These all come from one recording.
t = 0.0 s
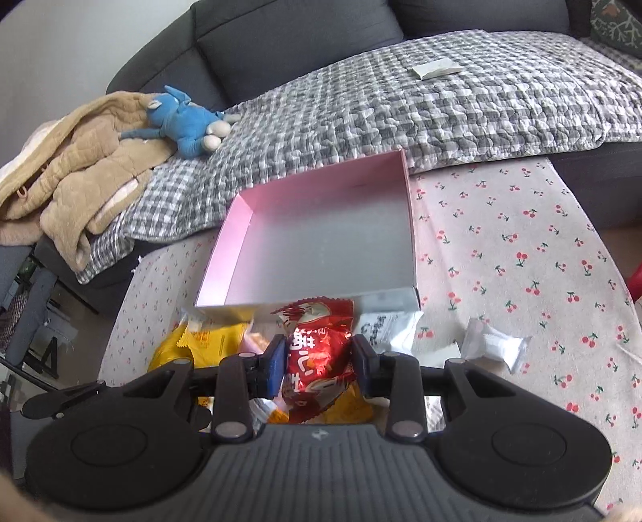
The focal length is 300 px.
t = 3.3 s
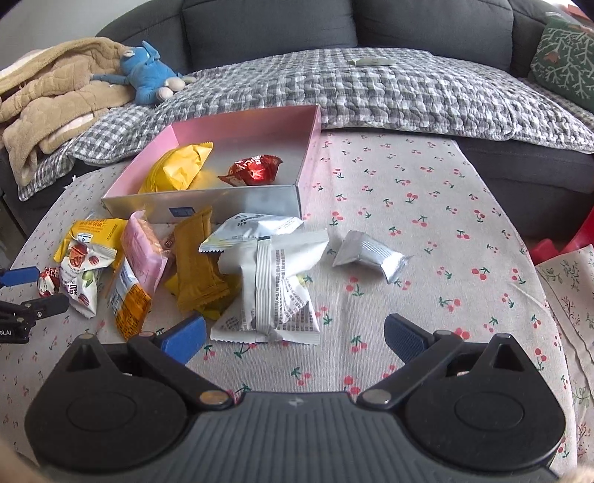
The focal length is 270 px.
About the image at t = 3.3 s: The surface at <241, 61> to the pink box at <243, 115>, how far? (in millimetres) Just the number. 539
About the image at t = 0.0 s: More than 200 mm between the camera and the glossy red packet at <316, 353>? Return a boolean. False
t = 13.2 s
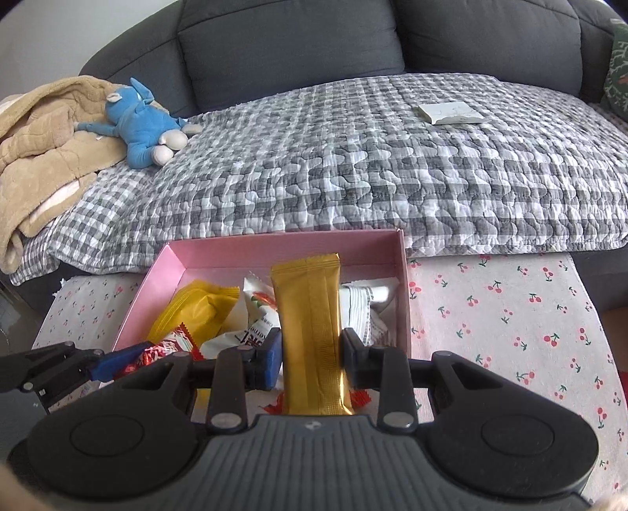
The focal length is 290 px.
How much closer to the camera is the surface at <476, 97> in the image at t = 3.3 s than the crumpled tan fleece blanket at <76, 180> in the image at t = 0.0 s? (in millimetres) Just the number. 308
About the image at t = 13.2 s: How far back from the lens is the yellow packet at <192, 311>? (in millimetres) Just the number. 230
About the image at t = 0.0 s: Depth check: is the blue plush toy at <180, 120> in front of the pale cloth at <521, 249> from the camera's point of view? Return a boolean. False
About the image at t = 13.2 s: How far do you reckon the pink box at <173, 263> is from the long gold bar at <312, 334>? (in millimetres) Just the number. 240
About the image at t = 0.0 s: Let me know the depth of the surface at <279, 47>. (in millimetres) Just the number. 652
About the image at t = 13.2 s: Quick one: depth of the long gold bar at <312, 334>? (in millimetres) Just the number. 129
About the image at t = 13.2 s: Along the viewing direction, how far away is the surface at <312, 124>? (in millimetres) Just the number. 417
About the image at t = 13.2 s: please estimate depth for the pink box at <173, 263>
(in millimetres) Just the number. 307
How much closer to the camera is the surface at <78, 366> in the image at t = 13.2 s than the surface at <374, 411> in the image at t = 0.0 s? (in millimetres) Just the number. 69
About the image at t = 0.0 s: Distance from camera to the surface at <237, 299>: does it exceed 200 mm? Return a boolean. True
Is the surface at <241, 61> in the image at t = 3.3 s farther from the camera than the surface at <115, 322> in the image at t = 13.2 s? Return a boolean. True
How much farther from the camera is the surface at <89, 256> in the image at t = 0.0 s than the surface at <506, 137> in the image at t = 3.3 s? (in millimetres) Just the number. 377
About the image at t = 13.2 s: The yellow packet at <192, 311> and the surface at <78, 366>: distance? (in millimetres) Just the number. 112
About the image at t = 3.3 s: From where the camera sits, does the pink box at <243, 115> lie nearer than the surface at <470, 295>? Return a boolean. False
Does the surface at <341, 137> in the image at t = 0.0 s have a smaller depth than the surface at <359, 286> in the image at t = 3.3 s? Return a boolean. False
